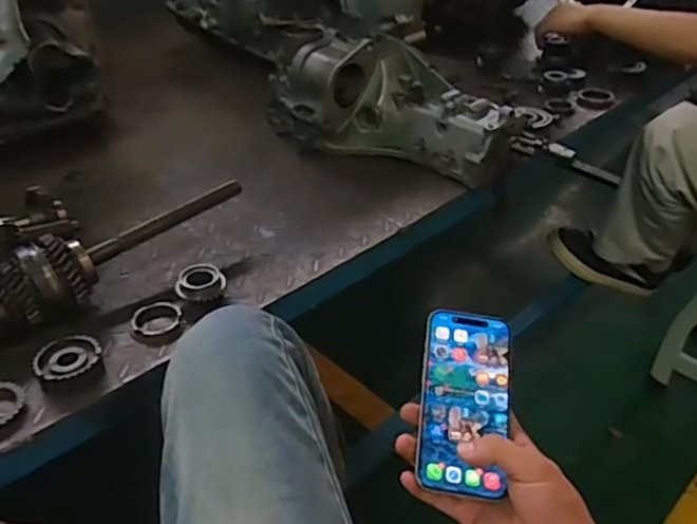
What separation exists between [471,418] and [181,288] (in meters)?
0.334

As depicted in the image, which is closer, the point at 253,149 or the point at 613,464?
the point at 253,149

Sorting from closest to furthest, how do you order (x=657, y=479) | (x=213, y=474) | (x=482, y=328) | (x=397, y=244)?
(x=213, y=474) → (x=482, y=328) → (x=397, y=244) → (x=657, y=479)

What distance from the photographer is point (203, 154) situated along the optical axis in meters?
0.958

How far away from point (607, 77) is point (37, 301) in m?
1.086

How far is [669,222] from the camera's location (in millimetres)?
1171

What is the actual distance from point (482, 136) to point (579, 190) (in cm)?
153.9

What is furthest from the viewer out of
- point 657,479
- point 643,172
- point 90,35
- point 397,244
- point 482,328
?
point 657,479

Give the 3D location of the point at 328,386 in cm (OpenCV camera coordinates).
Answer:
(-4.8, 30.3, 153.1)

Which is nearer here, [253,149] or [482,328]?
[482,328]

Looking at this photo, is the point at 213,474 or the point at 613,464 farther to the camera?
the point at 613,464

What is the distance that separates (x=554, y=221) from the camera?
6.856 feet

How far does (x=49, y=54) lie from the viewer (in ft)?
2.951

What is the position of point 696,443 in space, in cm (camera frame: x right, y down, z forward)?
(73.1, 38.1, 131.7)

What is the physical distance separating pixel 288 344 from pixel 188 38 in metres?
1.120

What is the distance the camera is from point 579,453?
1283 millimetres

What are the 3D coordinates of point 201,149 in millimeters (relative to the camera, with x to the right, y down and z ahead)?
(-229, -175, 974)

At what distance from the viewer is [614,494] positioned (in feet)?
4.067

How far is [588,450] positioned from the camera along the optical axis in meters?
1.293

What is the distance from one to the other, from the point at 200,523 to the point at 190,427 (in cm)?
7.3

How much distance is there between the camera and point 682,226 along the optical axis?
117.5 cm

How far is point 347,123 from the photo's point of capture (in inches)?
36.92

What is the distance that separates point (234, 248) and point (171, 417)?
27.6 centimetres
